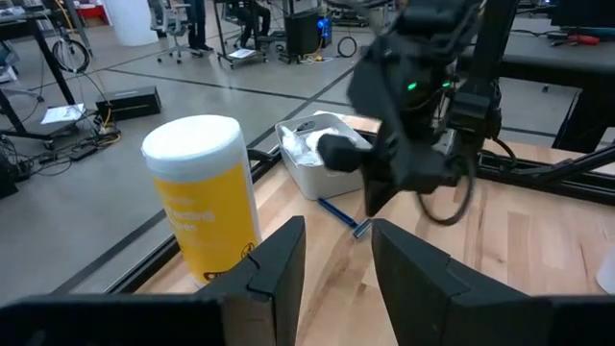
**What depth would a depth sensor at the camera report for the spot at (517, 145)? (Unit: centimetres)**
68.1

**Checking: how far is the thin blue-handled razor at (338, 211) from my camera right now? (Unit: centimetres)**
53.1

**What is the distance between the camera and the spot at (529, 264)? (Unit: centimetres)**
43.0

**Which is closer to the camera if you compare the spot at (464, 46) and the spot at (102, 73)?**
spot at (464, 46)

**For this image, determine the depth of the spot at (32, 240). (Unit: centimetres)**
171.7

